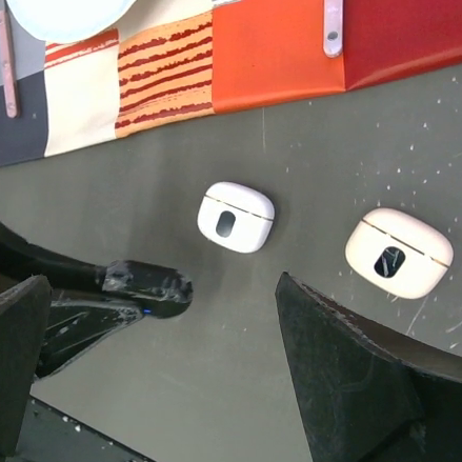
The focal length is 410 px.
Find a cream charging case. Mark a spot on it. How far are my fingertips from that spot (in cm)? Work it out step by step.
Where the fingertips would meet: at (163, 284), depth ≈ 14.9 cm
Cream charging case: at (395, 250), depth ≈ 23.6 cm
Ahead = object depth − fingertip depth = 23.6 − 14.9 = 8.7 cm
Right of the fingertips ≈ 13.2 cm
Down from the fingertips ≈ -0.7 cm
Total distance = √(ahead² + right² + down²) = √(8.7² + 13.2² + (-0.7)²) = 15.8 cm
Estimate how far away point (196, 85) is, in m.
0.32
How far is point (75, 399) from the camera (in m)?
0.39
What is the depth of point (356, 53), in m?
0.27
